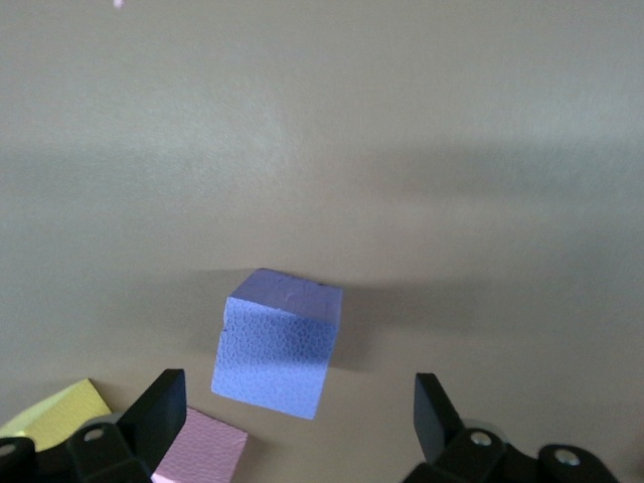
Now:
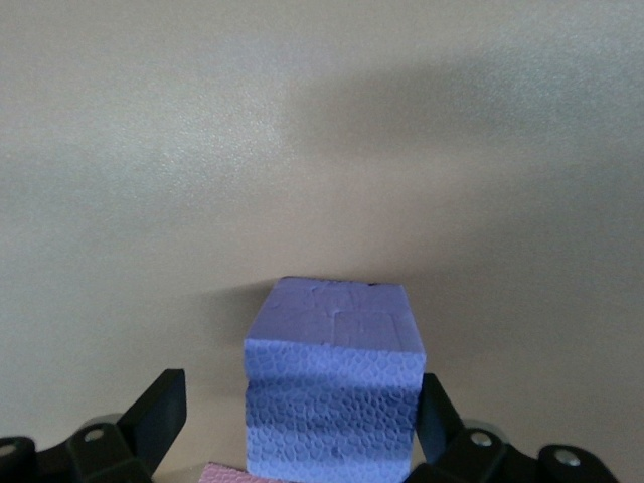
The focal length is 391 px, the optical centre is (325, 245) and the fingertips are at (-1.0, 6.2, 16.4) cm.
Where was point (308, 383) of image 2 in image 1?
[262, 332]
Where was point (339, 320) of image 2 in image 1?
[291, 299]
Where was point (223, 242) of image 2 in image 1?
[222, 236]
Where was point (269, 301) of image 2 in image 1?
[247, 280]
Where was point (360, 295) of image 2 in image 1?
[310, 289]
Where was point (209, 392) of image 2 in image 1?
[188, 346]
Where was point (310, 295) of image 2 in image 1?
[276, 282]
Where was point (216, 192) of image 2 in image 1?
[223, 201]
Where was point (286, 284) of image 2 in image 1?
[261, 273]
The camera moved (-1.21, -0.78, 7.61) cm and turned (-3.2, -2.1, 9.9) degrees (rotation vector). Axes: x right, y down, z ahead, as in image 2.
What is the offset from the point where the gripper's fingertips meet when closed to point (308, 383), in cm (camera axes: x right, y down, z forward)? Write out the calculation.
In image 1: (262, 332)
Lens distortion: small
Corrected for the turn = (262, 332) rotated by (3.2, 2.1, -9.9) degrees = (291, 317)
Shift in y = 317 - 383 = -66 px
Pixels from centre = 317 - 245 = 72 px
Depth = (focal length * move down - pixels from centre * move ahead) / shift = (391 * (-0.78) - 72 * 7.61) / (-66) = (-304.98 - 547.92) / (-66) = -852.9 / (-66) = 12.9 cm
Right of the camera = (x - centre x) * depth / focal length = (308 - 325) * 12.9 / 391 = -0.6 cm
Down from the camera = (y - centre y) * depth / focal length = (383 - 245) * 12.9 / 391 = 4.6 cm
From the fingertips = (right, down, depth) - fingertips = (-0.6, 4.6, 12.9) - (-1.0, 6.2, 16.4) = (0.4, -1.6, -3.5) cm
Is that point where the fingertips would close? no
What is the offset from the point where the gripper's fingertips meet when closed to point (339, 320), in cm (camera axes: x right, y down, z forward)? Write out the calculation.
In image 1: (291, 299)
Lens distortion: small
Corrected for the turn = (291, 299) rotated by (3.2, 2.1, -9.9) degrees = (313, 281)
Shift in y = 281 - 320 = -39 px
Pixels from centre = 281 - 245 = 36 px
Depth = (focal length * move down - pixels from centre * move ahead) / shift = (391 * (-0.78) - 36 * 7.61) / (-39) = (-304.98 - 273.96) / (-39) = -578.94 / (-39) = 14.8 cm
Right of the camera = (x - centre x) * depth / focal length = (339 - 325) * 14.8 / 391 = 0.5 cm
Down from the camera = (y - centre y) * depth / focal length = (320 - 245) * 14.8 / 391 = 2.8 cm
From the fingertips = (right, down, depth) - fingertips = (0.5, 2.8, 14.8) - (-1.0, 6.2, 16.4) = (1.5, -3.4, -1.6) cm
Is that point where the fingertips would close? no
